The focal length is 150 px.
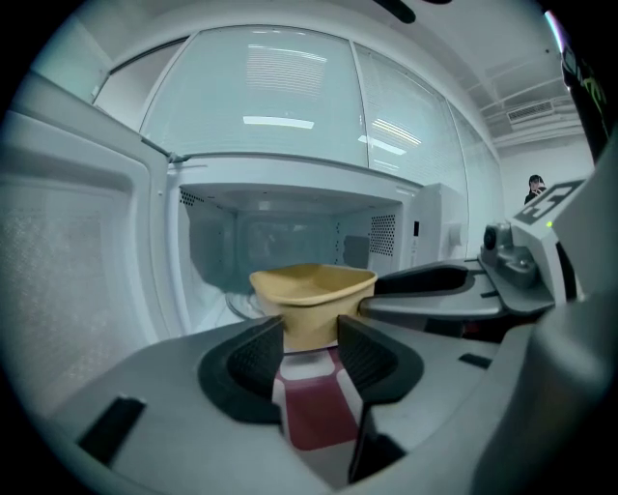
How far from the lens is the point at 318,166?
0.151 meters

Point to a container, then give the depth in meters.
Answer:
[314,289], 0.188 meters

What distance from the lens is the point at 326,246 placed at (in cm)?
45.8

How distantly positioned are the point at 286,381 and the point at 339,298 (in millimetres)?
142

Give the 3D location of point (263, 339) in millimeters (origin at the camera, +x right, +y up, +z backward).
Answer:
(-26, -50, -69)

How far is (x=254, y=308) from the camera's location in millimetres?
234

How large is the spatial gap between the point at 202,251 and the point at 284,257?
0.243 metres

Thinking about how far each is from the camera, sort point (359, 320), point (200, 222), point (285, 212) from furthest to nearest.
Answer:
point (285, 212), point (200, 222), point (359, 320)

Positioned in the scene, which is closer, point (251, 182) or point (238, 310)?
point (251, 182)

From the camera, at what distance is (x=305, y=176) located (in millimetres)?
149

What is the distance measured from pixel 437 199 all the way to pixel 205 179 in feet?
0.989

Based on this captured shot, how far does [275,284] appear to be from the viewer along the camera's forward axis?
18.0 centimetres

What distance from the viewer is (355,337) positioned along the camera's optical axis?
0.074m

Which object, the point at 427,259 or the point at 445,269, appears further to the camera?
the point at 427,259

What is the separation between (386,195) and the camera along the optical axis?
177 millimetres

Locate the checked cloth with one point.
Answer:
(314, 407)

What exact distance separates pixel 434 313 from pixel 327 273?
0.430 feet

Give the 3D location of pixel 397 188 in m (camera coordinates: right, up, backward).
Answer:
(0.121, 0.082, -0.180)

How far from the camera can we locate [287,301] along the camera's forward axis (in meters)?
0.098
